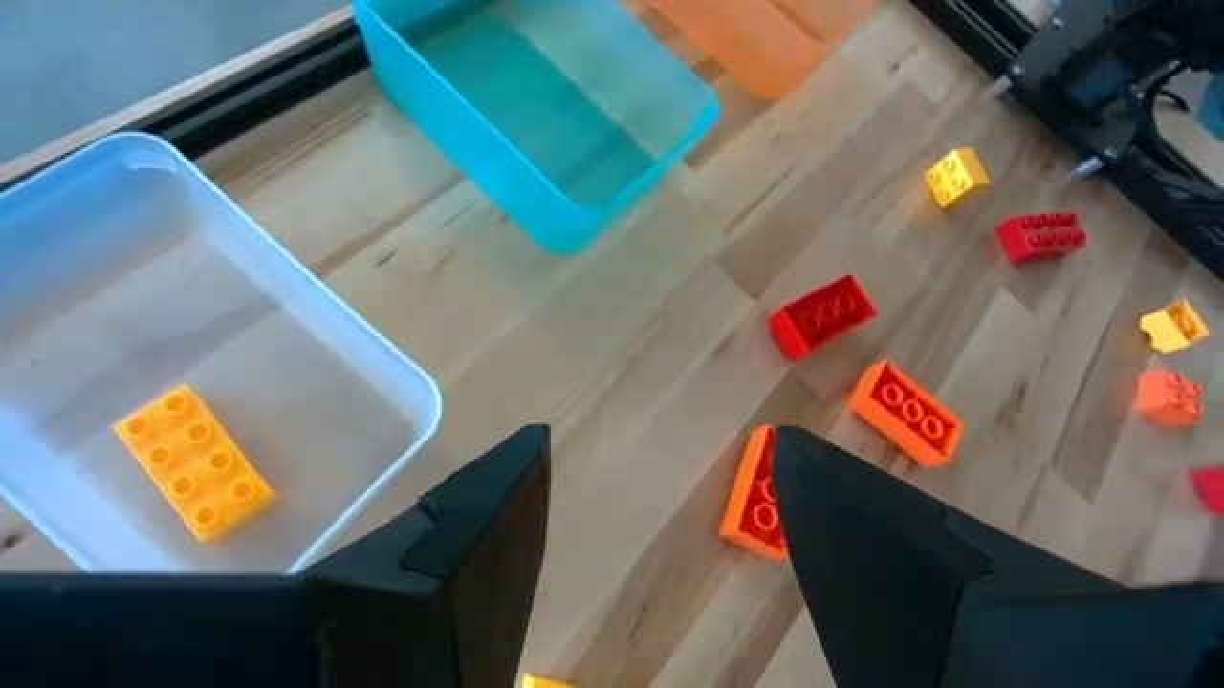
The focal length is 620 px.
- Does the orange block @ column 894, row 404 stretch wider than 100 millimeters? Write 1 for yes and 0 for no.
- 0
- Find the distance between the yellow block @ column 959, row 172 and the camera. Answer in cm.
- 46.9 centimeters.
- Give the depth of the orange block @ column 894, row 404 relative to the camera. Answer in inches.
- 14.9 inches.
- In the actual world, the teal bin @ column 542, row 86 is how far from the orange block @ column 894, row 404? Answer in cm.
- 30.7 centimeters.
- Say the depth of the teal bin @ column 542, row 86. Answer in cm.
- 41.5 centimeters.
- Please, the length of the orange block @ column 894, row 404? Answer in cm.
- 7.1 centimeters.
